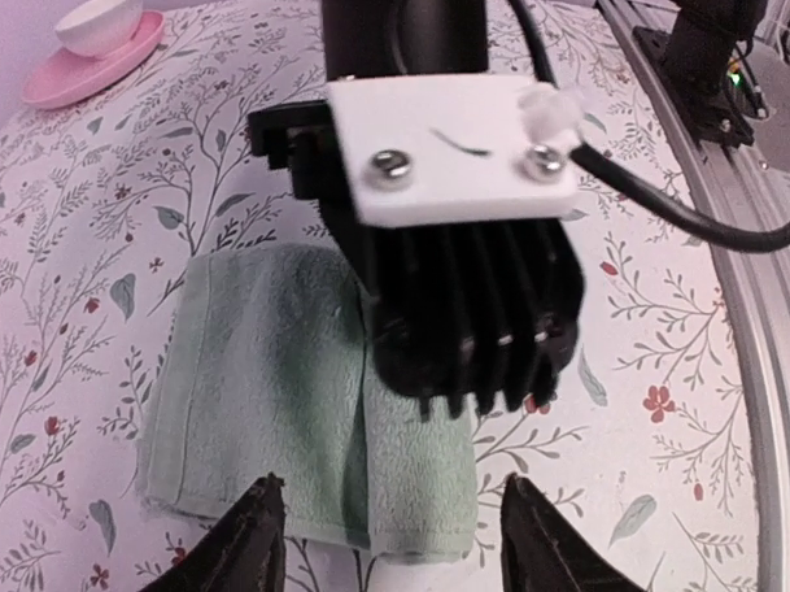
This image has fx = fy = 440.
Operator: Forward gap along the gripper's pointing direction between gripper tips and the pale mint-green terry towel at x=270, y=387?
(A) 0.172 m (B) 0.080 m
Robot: (B) 0.080 m
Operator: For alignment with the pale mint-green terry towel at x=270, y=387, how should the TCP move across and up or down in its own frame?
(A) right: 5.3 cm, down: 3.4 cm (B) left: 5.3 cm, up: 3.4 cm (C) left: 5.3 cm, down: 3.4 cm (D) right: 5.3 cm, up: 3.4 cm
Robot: (C) left: 5.3 cm, down: 3.4 cm
